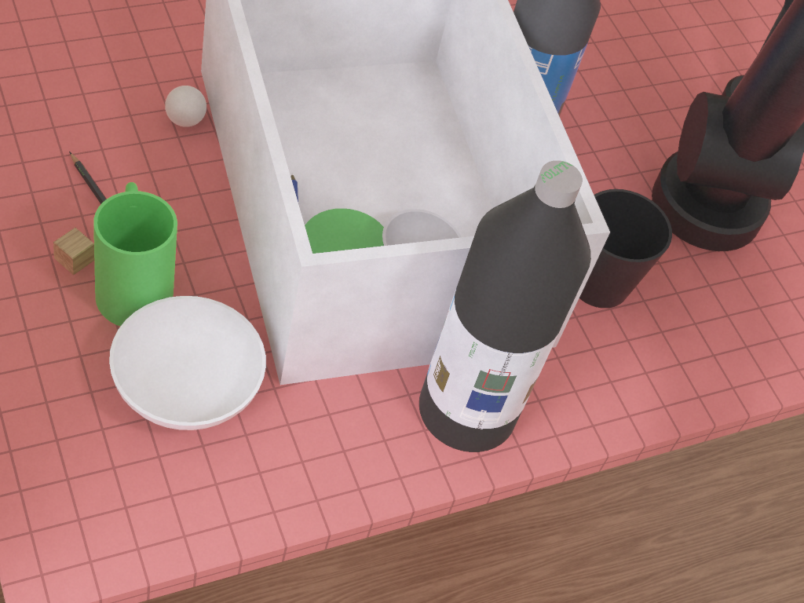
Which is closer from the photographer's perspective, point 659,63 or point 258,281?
point 258,281

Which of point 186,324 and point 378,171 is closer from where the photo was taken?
point 186,324

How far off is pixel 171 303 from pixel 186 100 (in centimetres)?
23.6

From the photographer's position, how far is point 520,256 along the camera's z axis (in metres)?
0.96

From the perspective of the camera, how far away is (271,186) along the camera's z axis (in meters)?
1.09

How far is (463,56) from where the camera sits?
1.34 metres

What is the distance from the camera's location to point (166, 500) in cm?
107.5

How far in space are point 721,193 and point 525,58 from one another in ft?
0.82

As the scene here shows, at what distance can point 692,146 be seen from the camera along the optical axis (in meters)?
1.28

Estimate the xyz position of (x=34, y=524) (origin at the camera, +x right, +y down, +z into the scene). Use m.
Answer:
(-0.287, 0.174, 1.045)

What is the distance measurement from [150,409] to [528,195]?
37.7cm

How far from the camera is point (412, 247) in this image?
1.05 m

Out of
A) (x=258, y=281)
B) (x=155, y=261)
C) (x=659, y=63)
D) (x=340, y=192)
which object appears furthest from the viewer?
(x=659, y=63)

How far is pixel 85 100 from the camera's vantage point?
131.0 cm

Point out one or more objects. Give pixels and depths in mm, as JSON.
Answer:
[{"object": "cup", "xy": [629, 240], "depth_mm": 1272}, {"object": "ball", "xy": [185, 106], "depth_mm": 1282}]

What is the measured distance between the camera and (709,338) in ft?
4.17

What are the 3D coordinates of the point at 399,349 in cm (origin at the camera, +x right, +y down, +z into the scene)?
(-0.2, 4.2, 116.2)

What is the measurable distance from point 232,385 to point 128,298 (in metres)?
0.12
